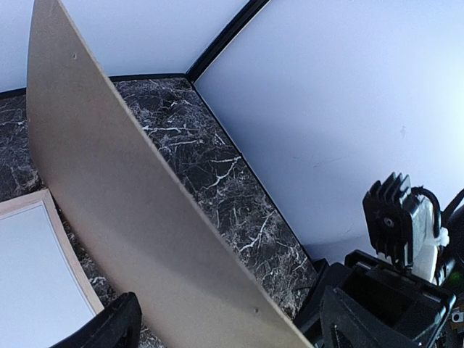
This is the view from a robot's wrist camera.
Report the distance the board near [96, 180] lies ahead of the fingertips along the gripper's heading. Tell me briefly.
About 9.2cm along the axis.
I'm trying to aim at the board near [96, 180] — tell me the sideways and up/down shift. Tell me briefly.
10.2cm to the left and 1.3cm up to line up with the board near [96, 180].
